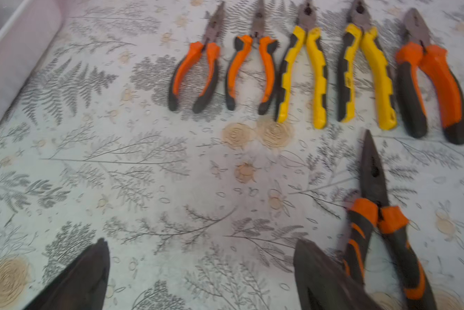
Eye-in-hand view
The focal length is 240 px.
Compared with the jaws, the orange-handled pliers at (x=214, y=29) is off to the right.
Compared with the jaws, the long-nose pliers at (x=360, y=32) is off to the right.
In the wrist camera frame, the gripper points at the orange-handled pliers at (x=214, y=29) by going up.
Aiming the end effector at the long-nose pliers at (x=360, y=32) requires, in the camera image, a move up.
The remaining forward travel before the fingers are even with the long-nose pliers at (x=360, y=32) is 23.3cm.
